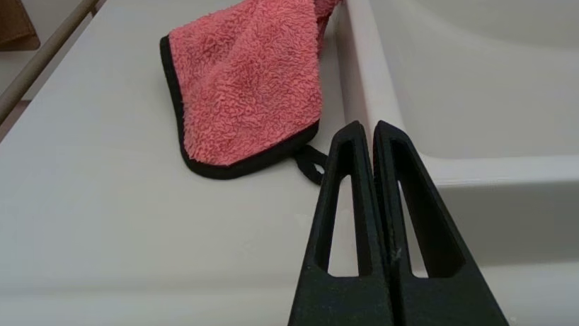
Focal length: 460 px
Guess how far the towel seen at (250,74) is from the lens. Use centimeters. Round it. 26
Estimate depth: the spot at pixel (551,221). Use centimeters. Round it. 19
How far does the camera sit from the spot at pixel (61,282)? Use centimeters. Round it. 23
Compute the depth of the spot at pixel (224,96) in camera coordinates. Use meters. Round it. 0.27
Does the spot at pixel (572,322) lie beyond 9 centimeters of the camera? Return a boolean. true
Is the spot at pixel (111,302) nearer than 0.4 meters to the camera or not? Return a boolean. true
